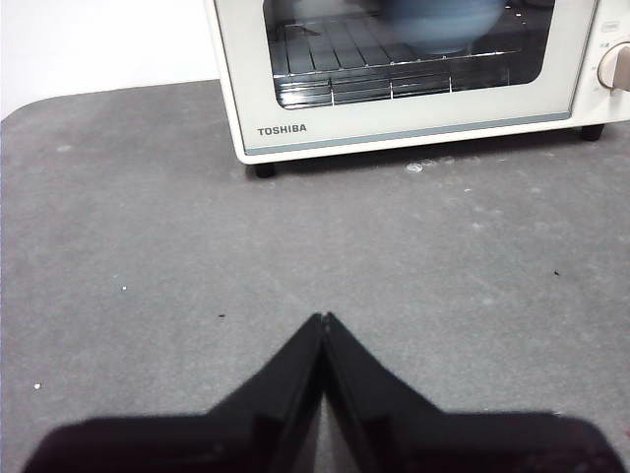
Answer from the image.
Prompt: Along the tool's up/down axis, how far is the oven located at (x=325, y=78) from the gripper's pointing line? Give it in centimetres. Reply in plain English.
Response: Moving 6.4 cm up aligns it.

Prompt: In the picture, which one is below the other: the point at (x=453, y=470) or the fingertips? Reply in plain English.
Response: The point at (x=453, y=470) appears below the fingertips in the picture.

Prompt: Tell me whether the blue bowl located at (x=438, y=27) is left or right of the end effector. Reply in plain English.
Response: I'd say right.

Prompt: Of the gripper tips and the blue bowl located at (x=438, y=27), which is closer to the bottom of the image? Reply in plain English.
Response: The gripper tips are nearer the bottom of the image than the blue bowl located at (x=438, y=27).

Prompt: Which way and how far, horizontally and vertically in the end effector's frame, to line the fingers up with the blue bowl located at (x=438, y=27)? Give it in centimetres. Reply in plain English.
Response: Move the gripper 9.2 cm right and 10.3 cm up.

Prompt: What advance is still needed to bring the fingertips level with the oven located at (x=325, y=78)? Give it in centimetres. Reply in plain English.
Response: The oven located at (x=325, y=78): 28.6 cm.

